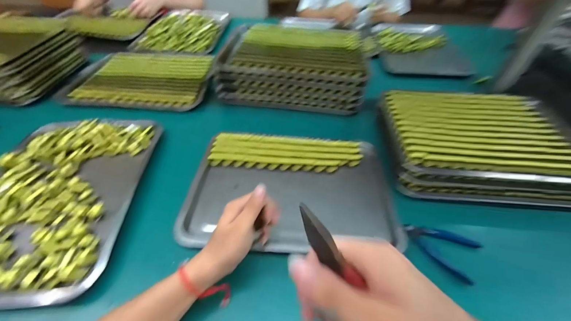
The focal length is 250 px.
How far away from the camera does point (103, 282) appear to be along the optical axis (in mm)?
351

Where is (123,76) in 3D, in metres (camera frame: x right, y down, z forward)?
(-0.464, -0.240, 0.706)

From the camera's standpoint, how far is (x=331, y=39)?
709 mm

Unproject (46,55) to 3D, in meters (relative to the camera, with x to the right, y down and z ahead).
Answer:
(-0.664, -0.290, 0.682)

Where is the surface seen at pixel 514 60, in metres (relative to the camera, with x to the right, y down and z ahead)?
(0.555, -0.242, 0.596)

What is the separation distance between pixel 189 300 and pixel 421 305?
0.876 ft

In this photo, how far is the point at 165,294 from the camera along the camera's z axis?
0.943 feet

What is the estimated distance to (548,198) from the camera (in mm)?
477

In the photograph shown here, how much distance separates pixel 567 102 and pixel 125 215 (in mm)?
1028

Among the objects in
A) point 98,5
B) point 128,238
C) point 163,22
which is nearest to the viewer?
point 128,238

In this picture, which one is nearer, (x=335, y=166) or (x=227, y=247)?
(x=227, y=247)

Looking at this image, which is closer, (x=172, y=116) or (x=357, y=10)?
(x=172, y=116)

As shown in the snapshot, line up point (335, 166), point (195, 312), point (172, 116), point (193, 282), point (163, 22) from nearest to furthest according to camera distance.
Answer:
point (193, 282), point (195, 312), point (335, 166), point (172, 116), point (163, 22)

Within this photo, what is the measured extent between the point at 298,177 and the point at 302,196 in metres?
0.047

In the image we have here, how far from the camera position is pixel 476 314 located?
0.415 m

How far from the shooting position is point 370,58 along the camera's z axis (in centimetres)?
87.1

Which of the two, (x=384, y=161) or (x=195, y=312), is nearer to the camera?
(x=195, y=312)

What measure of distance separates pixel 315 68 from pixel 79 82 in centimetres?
65.3

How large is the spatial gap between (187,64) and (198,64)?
1.21 inches

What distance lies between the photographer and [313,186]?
0.496 metres

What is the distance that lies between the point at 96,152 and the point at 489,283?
2.543 ft

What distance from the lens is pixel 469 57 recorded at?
885 millimetres

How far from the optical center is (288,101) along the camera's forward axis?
0.668 meters
